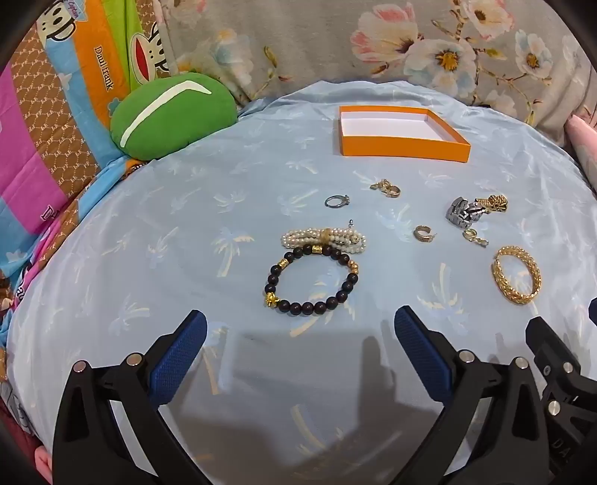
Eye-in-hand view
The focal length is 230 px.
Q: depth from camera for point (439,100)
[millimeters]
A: 391 mm
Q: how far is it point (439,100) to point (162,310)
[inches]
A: 25.2 in
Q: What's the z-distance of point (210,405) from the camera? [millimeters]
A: 104 mm
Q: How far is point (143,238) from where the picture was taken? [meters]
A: 0.230 m
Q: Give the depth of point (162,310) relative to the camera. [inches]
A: 6.2 in
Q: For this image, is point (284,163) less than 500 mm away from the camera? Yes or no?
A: yes
